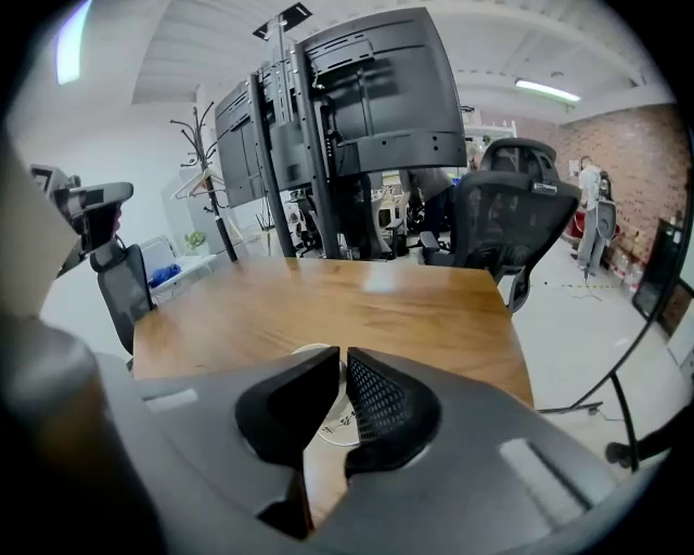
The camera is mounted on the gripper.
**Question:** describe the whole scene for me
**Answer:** A gripper with black finger pads reaches over a wooden tabletop, with a pale round object partly hidden behind the jaws. Beyond the table are the back of a large screen on a stand, a coat rack and some mesh office chairs. On the right, a person in light clothes stands near a brick wall.

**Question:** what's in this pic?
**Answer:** A fisheye view past a gripper's black finger pads of a wooden table in a workspace, with office chairs and the back of a big screen on a stand behind it.

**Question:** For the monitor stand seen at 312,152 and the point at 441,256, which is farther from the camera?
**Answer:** In terms of distance to the camera, between the monitor stand seen at 312,152 and the point at 441,256 the larger belongs to the point at 441,256.

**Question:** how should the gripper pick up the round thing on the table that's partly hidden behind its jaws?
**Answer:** Back off a little to see it clearly first, then close the jaws gently on its rim or side.

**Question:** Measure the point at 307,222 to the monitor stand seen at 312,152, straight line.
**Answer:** Between the point at 307,222 and the monitor stand seen at 312,152, the distance is 184.8 cm.

